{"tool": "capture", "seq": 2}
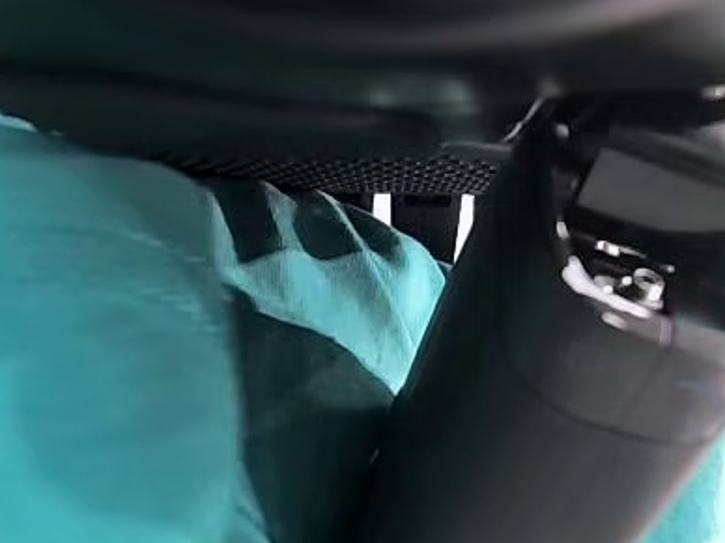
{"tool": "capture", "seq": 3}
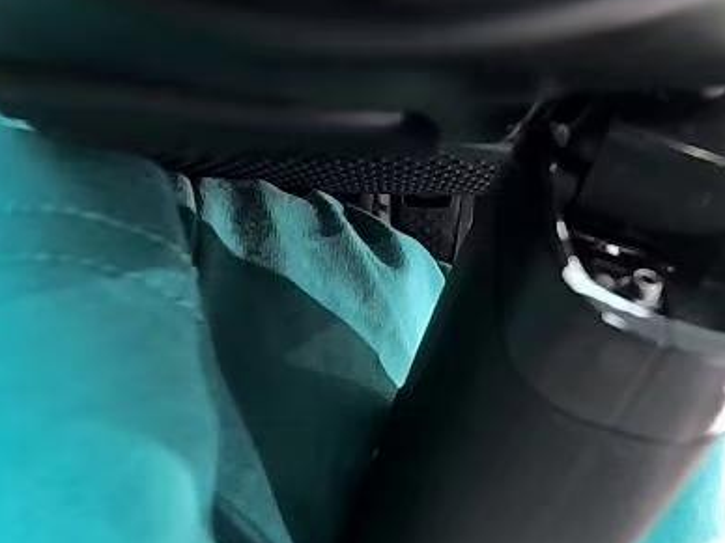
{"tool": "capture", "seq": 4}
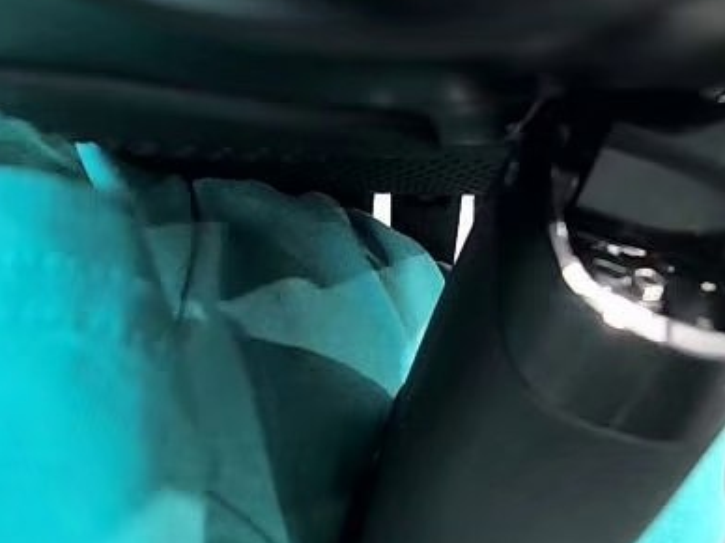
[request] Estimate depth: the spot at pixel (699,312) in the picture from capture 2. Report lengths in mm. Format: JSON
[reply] {"estimate_mm": 62}
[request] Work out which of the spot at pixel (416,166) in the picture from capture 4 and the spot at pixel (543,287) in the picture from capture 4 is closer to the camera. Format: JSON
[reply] {"estimate": "spot at pixel (543,287) in the picture from capture 4"}
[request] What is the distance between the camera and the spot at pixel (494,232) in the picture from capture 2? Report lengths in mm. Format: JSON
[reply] {"estimate_mm": 68}
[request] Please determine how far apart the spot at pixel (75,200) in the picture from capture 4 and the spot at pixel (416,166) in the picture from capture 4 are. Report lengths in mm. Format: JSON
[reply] {"estimate_mm": 49}
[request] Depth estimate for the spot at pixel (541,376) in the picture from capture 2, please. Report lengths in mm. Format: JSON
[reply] {"estimate_mm": 63}
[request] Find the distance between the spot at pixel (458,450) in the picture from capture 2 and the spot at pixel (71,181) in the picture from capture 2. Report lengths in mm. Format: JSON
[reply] {"estimate_mm": 61}
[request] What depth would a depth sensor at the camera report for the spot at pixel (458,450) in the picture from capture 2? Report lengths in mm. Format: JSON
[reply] {"estimate_mm": 73}
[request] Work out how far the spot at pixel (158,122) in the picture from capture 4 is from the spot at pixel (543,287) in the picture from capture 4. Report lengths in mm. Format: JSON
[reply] {"estimate_mm": 46}
